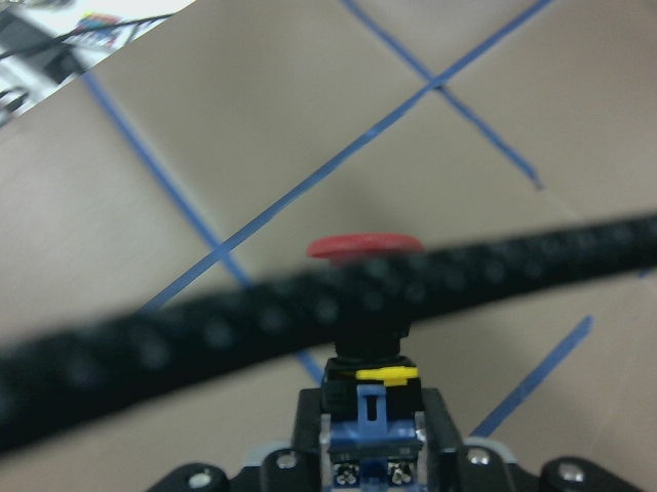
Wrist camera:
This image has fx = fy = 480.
Along the viewing direction, how far away is the point at 313,172? In metres, please. Leave out the unit.
Answer: 0.417
If you stretched a string from the point at 597,440 straight to the point at 239,80, how long would it be? In metres, please. Leave out the unit.
Answer: 0.421
Now determine: the point at 625,449 or the point at 344,406, which is farther from the camera?
Answer: point at 625,449
Could you estimate how far the point at 355,155 is from the camera? In metres, please. Leave out the unit.
Answer: 0.421
distance from the point at 344,406 to the point at 355,155? In metres, please. Leave out the unit.
Answer: 0.312
